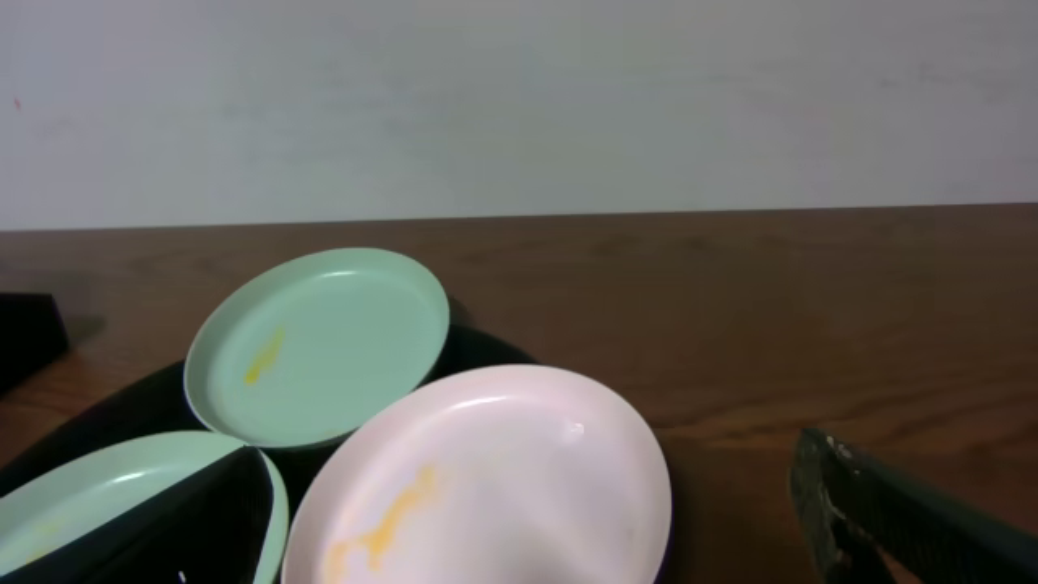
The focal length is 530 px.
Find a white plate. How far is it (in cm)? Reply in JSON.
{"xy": [495, 485], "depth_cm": 27.3}
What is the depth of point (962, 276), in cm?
43.0
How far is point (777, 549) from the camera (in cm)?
25.1
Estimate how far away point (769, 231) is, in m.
0.53
